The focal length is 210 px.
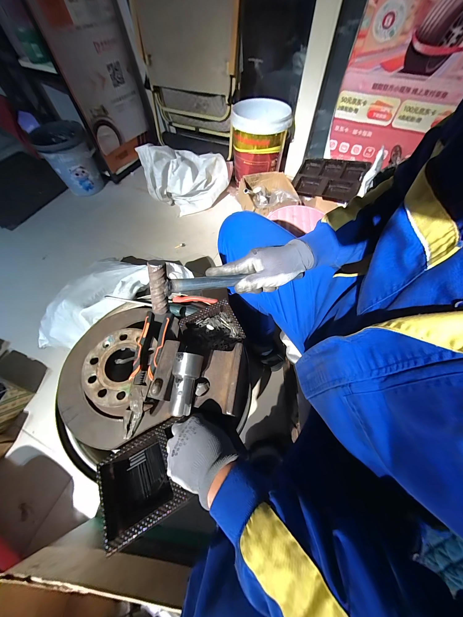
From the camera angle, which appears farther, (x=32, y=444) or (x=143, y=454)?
(x=32, y=444)

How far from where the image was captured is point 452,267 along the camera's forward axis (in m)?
0.148

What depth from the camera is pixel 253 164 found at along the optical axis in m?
1.062

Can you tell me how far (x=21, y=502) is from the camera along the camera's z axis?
58.8 centimetres

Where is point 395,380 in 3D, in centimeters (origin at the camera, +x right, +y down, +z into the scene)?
(14.7, 6.4, 19.2)

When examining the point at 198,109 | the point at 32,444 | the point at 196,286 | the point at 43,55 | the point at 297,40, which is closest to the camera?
the point at 196,286

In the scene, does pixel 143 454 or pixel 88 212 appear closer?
pixel 143 454

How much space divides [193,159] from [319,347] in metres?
1.164

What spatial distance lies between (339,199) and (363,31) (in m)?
0.504

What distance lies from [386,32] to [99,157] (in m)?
1.274

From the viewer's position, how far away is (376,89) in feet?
2.548

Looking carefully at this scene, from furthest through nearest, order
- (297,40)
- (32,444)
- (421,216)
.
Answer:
(297,40) > (32,444) > (421,216)

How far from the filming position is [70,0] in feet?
2.282

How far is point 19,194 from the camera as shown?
1297mm

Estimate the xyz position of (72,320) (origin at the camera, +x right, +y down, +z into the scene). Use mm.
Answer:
(-497, 36, 667)

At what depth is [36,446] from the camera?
0.640 metres

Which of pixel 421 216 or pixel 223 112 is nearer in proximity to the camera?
pixel 421 216

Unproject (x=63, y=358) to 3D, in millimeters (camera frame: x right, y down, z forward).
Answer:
(-612, 180, 778)

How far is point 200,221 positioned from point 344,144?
0.758 meters

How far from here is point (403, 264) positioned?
0.195 metres

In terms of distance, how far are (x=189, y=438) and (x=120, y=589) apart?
0.296 m

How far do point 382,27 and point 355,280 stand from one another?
880 mm

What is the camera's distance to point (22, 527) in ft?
1.798
